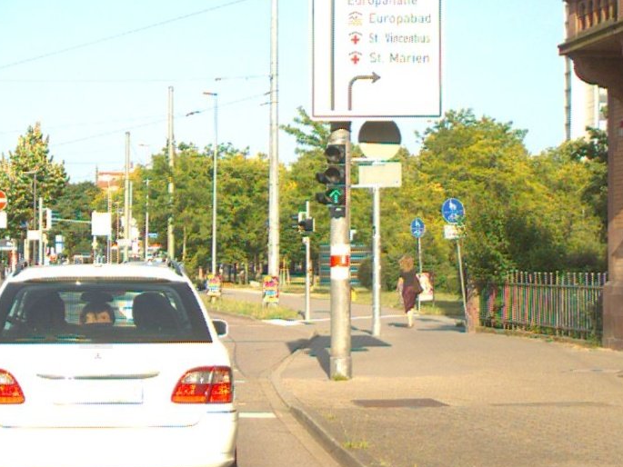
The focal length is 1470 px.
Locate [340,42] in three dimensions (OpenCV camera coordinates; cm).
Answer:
(38, -246, 1993)

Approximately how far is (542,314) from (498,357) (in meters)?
7.98

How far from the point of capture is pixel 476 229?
32.0 metres

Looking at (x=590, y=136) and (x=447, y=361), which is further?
(x=590, y=136)

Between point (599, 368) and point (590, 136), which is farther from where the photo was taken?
point (590, 136)

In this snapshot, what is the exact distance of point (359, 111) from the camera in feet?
65.4

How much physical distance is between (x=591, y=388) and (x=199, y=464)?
9825 millimetres

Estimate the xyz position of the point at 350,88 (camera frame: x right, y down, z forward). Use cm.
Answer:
(52, -186, 1992)

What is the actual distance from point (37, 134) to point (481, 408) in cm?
4415

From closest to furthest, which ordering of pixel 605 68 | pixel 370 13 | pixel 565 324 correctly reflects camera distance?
pixel 370 13 < pixel 605 68 < pixel 565 324

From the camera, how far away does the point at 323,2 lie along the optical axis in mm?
19942

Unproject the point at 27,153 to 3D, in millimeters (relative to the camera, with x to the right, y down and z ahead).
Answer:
(-10945, -2953, 56009)

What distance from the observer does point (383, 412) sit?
46.4 feet

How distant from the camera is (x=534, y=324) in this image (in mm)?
28869

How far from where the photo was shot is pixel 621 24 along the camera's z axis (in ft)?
73.0

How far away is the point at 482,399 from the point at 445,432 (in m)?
3.77

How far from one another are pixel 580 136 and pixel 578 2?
119 ft

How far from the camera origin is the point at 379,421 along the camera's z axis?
43.1ft

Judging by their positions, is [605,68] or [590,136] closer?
[605,68]

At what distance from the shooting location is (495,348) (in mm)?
25484

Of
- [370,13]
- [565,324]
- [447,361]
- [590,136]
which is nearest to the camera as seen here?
[370,13]

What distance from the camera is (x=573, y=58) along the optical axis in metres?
24.5

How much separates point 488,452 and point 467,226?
2519cm
